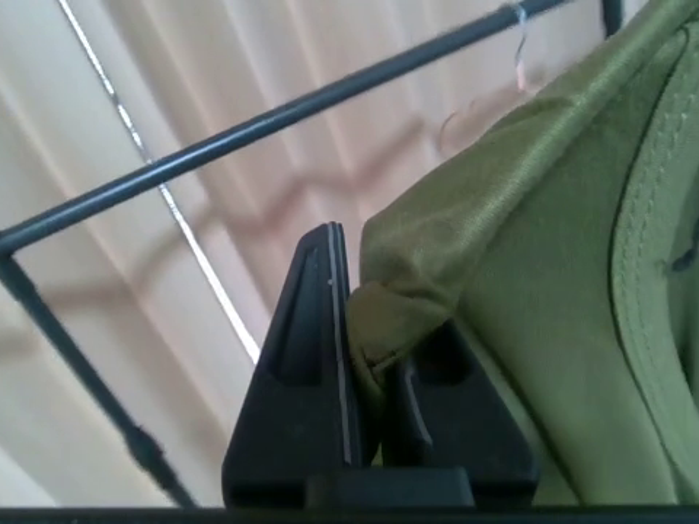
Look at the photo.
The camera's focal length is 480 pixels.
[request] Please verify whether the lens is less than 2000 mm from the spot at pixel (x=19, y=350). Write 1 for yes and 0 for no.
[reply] 1
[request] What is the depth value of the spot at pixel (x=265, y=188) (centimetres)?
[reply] 74.2
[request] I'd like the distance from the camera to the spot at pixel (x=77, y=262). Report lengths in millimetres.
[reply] 647
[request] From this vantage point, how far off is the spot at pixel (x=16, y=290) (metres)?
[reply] 0.459
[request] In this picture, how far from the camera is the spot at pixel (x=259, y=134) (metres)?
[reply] 0.493
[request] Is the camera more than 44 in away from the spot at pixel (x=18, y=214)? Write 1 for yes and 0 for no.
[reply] 0
